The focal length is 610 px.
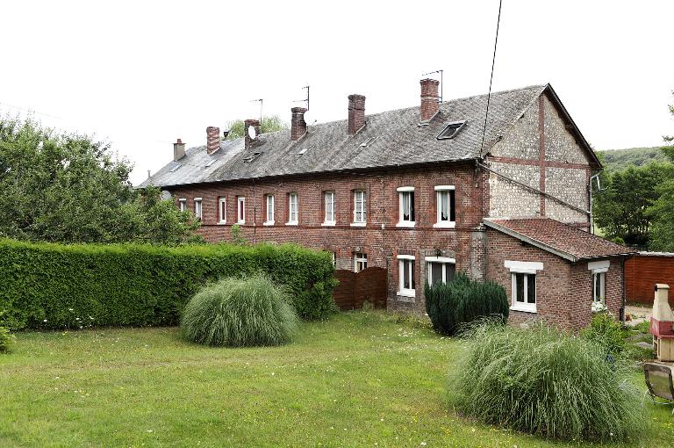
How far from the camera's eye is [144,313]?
1791cm

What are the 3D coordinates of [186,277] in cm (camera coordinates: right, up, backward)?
(-456, -161, -1855)

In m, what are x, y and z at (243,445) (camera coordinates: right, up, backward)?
(-1.16, -2.76, -7.61)

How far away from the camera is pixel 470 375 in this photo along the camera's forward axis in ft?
30.3

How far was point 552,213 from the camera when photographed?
24.6 m

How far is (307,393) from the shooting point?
10203mm

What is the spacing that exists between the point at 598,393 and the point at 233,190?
92.8ft

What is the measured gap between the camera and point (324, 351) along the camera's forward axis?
606 inches

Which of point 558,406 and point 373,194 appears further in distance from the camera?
point 373,194

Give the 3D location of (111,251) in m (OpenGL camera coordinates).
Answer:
(-6.45, -0.79, -17.45)

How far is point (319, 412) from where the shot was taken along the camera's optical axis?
913cm

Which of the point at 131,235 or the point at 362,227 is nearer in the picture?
the point at 131,235

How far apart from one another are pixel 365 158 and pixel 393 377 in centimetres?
1576

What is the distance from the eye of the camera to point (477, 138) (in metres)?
22.6

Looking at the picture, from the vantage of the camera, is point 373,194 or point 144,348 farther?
point 373,194

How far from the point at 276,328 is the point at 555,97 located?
49.1ft

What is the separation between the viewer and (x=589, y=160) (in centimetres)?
2650

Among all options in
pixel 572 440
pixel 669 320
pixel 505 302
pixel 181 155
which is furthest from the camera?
pixel 181 155

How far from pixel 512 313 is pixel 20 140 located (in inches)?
703

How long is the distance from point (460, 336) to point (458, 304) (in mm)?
1246

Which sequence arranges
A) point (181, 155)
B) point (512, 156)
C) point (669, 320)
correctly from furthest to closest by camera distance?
point (181, 155) → point (512, 156) → point (669, 320)

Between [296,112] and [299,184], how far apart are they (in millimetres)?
6759

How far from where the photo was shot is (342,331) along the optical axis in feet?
63.2
